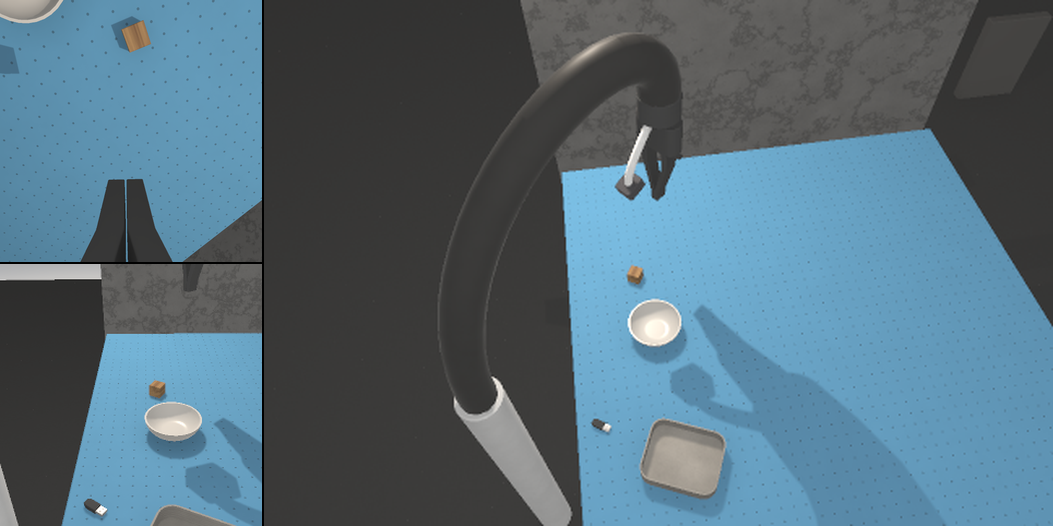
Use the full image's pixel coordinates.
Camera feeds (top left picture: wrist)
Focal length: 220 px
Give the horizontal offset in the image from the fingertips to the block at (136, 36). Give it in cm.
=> About 1.3 cm to the right, I think.
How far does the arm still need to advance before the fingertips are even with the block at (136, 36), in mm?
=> The block at (136, 36) is 193 mm ahead.
